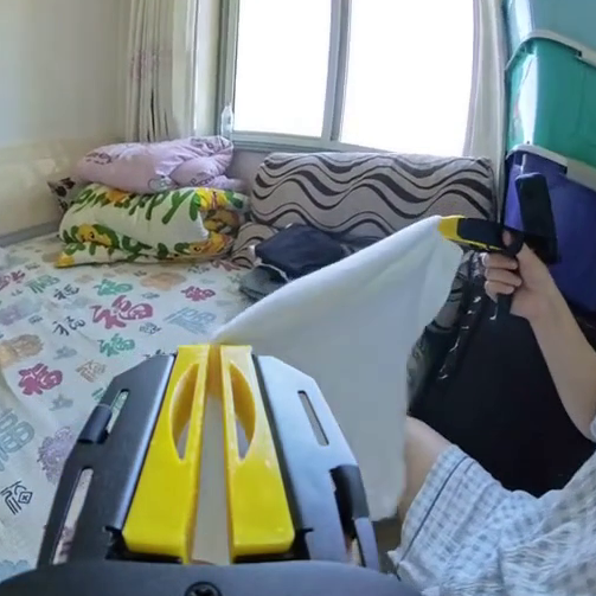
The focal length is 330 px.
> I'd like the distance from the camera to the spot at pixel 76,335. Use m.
0.86 meters
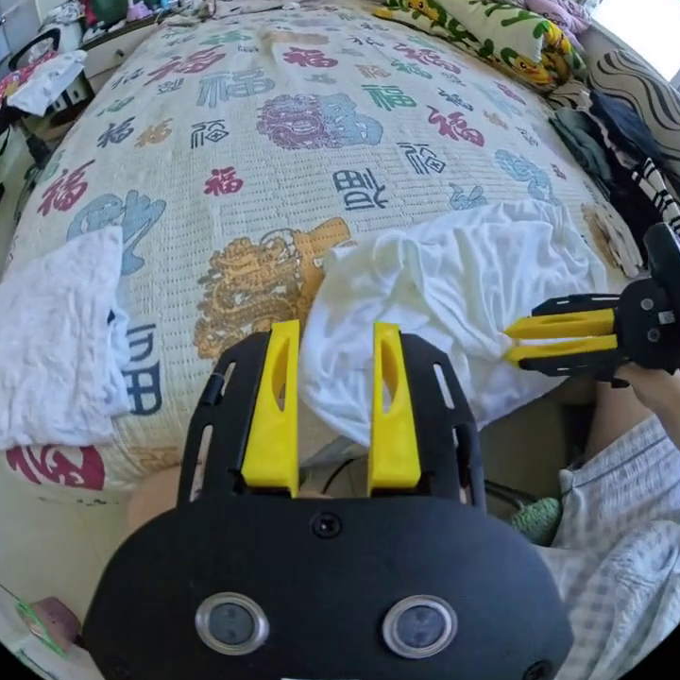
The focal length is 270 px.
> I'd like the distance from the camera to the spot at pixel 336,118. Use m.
0.32 meters
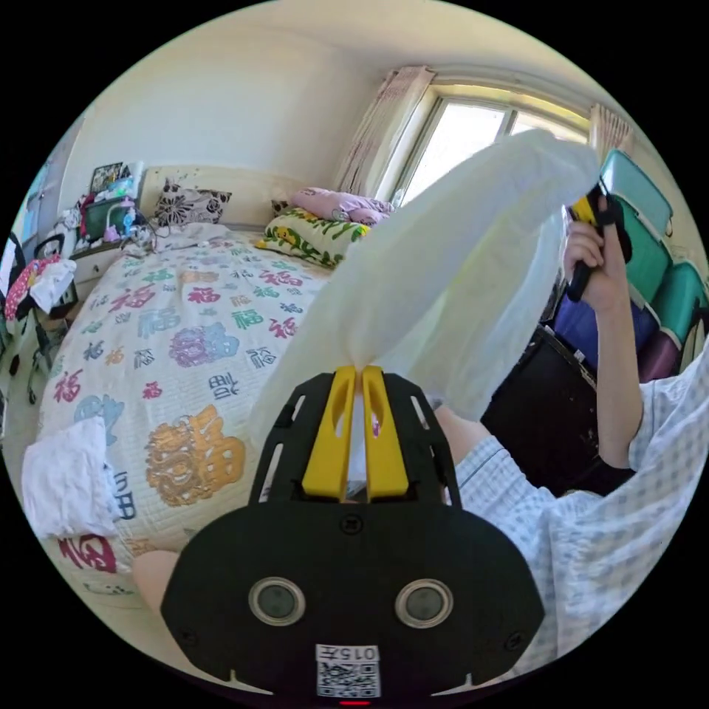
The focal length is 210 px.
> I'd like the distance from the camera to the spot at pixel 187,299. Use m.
0.56 meters
